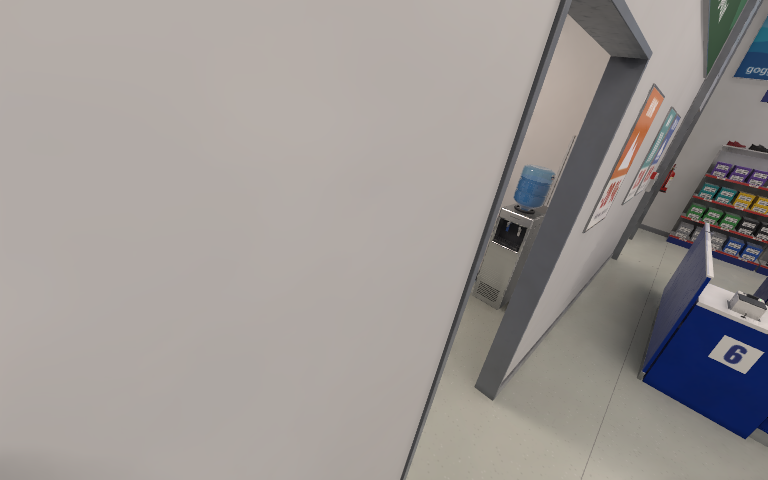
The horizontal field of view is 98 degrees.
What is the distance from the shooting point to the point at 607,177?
6.338ft

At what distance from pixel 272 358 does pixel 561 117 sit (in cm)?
314.6

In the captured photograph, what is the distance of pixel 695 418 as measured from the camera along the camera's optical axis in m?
2.44

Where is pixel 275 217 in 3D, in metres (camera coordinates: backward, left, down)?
(-0.389, 0.127, -0.026)

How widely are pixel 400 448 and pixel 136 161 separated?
1224 mm

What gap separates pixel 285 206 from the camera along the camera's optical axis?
39.3 cm

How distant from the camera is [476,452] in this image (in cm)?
190.2

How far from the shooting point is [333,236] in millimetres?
473

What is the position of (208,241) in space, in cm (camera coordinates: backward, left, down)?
(-34.2, 18.0, 0.2)

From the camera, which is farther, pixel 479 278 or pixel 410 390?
pixel 479 278

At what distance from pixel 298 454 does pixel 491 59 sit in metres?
0.82

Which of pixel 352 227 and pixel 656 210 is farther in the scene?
pixel 656 210

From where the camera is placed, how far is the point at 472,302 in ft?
10.86

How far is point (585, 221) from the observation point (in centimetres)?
201.7

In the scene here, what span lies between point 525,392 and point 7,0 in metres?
2.79

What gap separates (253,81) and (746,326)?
3.27 metres

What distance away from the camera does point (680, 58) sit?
205.4 centimetres

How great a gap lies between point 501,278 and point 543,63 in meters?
2.65

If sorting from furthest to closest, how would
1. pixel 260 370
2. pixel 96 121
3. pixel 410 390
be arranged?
1. pixel 410 390
2. pixel 260 370
3. pixel 96 121

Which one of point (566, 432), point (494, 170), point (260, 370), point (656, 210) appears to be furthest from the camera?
point (656, 210)

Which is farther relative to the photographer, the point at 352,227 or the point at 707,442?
the point at 707,442

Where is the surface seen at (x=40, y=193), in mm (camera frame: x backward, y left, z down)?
(-237, 244, -33)

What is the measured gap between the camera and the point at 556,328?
3.16 meters
